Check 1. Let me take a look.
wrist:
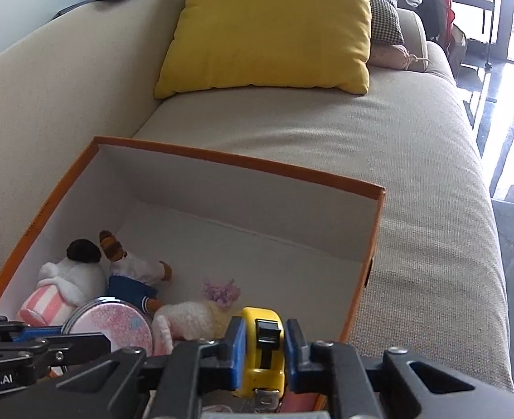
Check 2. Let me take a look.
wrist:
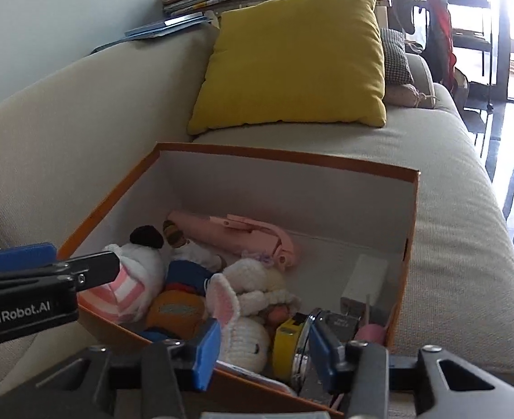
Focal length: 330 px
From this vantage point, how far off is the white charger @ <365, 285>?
32.4 centimetres

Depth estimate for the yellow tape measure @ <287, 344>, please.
24.8 centimetres

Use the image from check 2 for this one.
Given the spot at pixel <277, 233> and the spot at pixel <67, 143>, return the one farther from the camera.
the spot at pixel <67, 143>

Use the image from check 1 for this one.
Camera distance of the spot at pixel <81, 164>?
32.9 centimetres

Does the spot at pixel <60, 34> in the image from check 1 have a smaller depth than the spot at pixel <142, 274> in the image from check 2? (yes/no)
no

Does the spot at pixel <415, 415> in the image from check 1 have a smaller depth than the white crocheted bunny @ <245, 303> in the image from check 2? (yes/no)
yes

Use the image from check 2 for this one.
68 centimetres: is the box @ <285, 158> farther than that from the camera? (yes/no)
no

